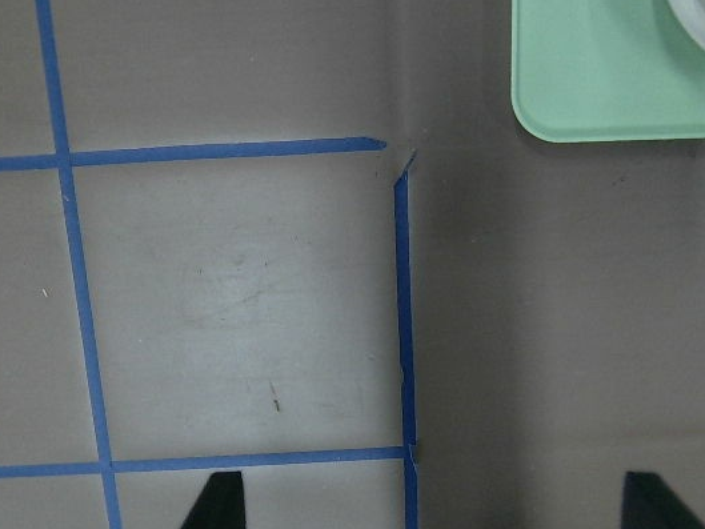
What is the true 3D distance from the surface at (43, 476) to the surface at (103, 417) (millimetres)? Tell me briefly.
The surface at (43, 476) and the surface at (103, 417) sit about 70 mm from each other.
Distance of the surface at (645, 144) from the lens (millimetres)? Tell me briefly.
The camera sees the surface at (645, 144) at a depth of 439 mm.
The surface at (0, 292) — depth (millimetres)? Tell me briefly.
From the lens, the surface at (0, 292) is about 460 mm away.
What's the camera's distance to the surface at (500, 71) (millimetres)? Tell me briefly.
The surface at (500, 71) has a depth from the camera of 433 mm.
